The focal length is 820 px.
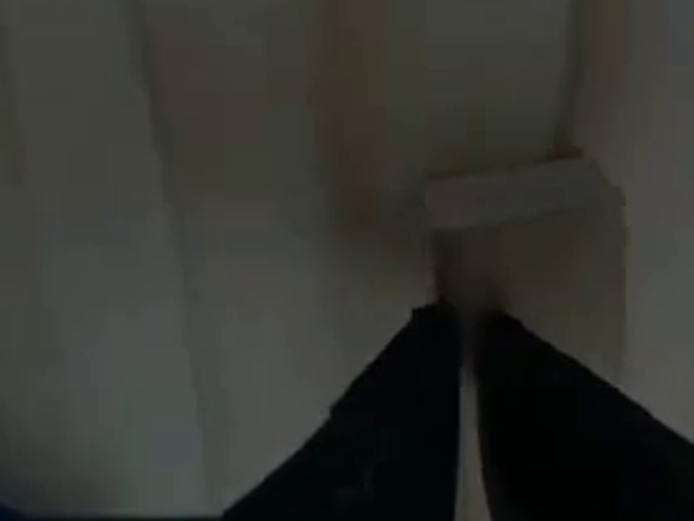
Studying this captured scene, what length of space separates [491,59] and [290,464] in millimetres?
58

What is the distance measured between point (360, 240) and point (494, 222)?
0.073ft

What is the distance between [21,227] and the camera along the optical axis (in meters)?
0.108

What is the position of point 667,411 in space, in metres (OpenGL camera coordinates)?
(0.052, -0.024, -0.131)

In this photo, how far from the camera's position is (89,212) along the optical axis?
0.107m

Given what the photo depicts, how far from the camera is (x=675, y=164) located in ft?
0.358

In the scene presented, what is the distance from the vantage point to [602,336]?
4.16 inches

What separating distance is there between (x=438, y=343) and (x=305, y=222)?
2.7 centimetres

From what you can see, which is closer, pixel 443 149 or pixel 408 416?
pixel 408 416

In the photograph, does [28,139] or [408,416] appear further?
[28,139]

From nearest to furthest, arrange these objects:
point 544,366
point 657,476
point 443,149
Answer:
point 657,476 → point 544,366 → point 443,149

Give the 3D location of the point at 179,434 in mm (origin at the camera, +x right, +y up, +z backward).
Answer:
(-25, -26, -127)

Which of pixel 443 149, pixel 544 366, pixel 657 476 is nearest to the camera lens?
pixel 657 476

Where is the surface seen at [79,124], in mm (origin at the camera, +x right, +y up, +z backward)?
(-33, 17, -101)

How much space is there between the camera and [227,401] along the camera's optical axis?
0.124 m

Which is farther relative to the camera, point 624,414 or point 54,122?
point 54,122

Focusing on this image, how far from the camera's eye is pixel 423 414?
2.98 inches

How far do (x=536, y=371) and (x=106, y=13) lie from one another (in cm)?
6.3

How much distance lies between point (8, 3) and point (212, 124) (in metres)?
0.027

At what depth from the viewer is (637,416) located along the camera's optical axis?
75 mm

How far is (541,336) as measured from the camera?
0.103 metres

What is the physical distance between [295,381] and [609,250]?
0.164ft

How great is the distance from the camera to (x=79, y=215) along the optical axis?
0.352 ft
